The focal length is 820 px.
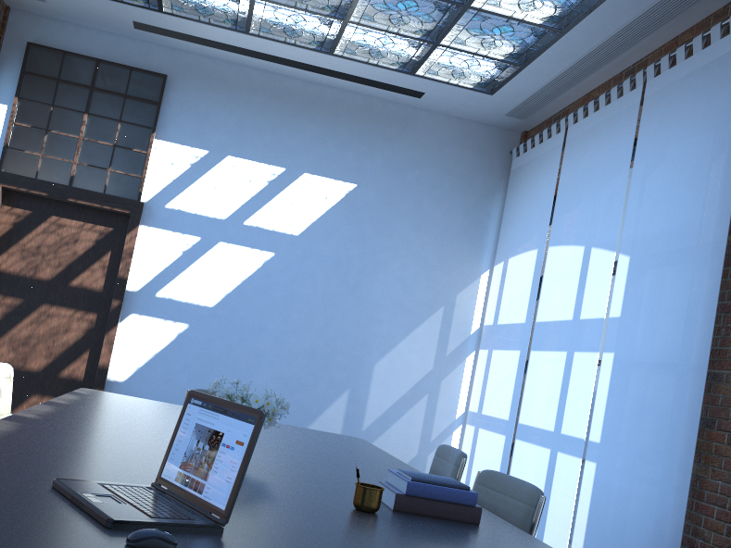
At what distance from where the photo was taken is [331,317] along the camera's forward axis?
812 cm

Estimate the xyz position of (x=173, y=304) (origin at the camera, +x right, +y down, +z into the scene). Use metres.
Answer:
(-1.85, 0.29, 7.83)

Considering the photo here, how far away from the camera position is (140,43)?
797cm

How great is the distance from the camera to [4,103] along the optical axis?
766cm

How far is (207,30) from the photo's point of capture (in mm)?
7417

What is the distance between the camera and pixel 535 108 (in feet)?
25.9

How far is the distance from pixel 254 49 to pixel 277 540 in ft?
21.3

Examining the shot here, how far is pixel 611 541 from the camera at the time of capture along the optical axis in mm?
5177

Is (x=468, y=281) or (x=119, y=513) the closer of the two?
(x=119, y=513)

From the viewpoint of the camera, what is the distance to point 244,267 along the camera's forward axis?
7.99 meters

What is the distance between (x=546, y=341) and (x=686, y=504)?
7.78ft

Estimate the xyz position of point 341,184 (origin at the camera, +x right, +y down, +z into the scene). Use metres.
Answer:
(-0.24, -0.90, 8.26)

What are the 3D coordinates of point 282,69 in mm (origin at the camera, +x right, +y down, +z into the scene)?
(-821, -2004, 8090)

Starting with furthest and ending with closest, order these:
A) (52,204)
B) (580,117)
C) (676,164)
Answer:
(52,204), (580,117), (676,164)

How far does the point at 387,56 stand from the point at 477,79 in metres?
0.85

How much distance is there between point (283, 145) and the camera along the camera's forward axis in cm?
817

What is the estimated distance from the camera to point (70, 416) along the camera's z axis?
3.41m

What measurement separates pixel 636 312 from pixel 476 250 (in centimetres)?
310

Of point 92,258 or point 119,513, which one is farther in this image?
point 92,258

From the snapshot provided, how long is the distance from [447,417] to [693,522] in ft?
12.6

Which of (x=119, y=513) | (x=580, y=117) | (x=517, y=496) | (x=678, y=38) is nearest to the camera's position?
(x=119, y=513)

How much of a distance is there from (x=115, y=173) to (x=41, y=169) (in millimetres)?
680

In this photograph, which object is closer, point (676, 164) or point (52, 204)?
point (676, 164)
